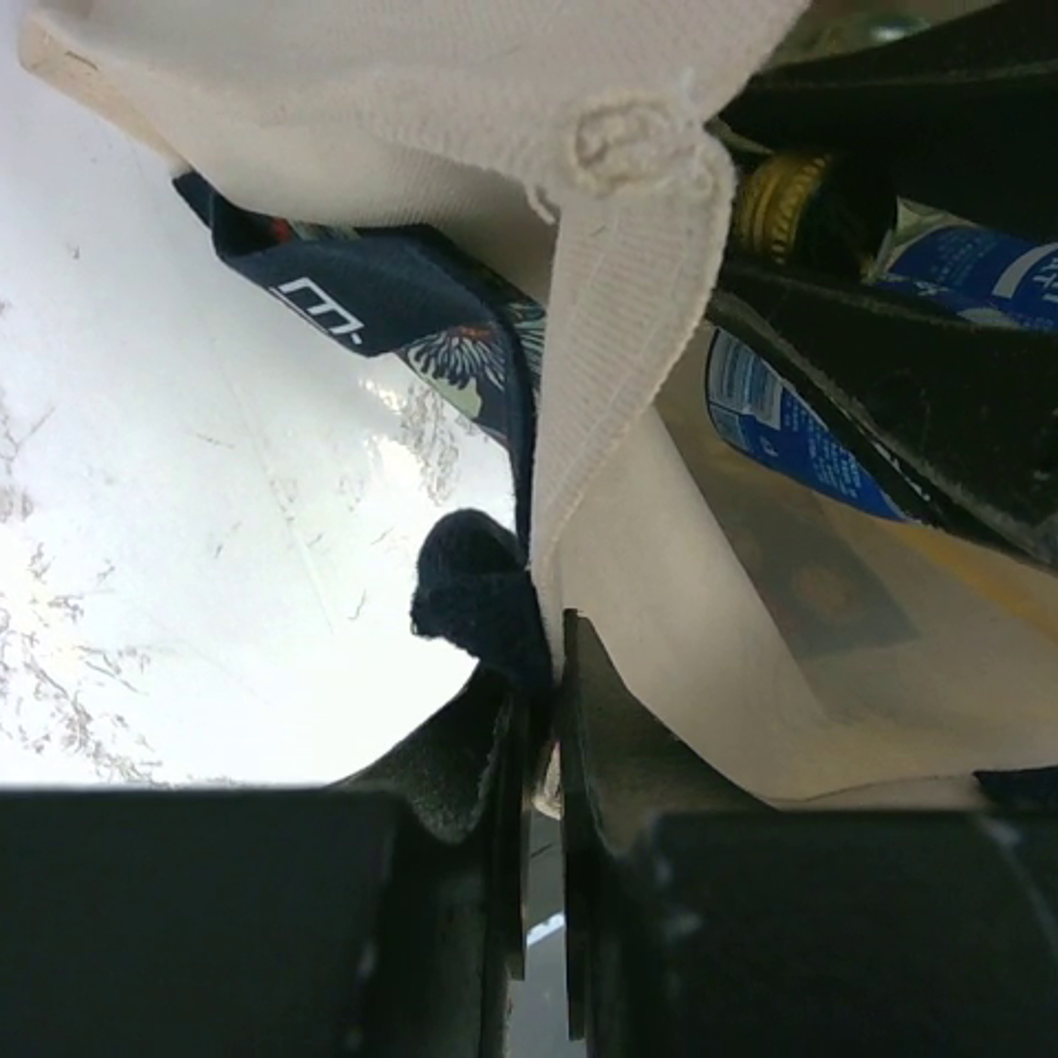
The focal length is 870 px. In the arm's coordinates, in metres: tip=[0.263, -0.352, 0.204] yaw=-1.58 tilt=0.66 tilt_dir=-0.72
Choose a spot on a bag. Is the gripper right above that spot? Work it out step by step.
Bag: at (633, 181)
Spot straight below the gripper: (305, 400)
Offset right in the image ≈ -0.014 m, after correcting for the viewing angle (in raw pixels, the point is right of the landing spot)
Offset up in the image ≈ 0.074 m
Image right, in the arm's axes = (cos(yaw), sin(yaw)) = (cos(-1.58), sin(-1.58)) = (-0.009, -1.000)
Image up, in the arm's axes = (-sin(yaw), cos(yaw)) = (1.000, -0.009)
Move = offset right × image right + offset up × image up = -0.014 × (-0.009, -1.000) + 0.074 × (1.000, -0.009) = (0.074, 0.013) m
Target = tip + move = (0.263, -0.352) + (0.074, 0.013) = (0.337, -0.339) m
Distance to move = √(0.074² + 0.013²) = 0.075 m
Lined up (within 0.02 m)? 0.075 ≥ 0.02, so no
